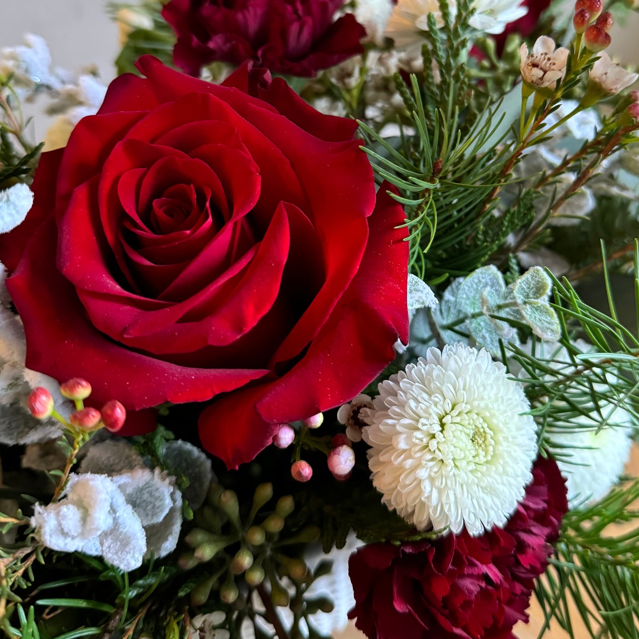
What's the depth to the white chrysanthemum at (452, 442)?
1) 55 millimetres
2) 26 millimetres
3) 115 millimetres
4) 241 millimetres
4) 241 millimetres
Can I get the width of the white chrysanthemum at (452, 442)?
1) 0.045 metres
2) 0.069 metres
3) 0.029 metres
1) 0.045 metres
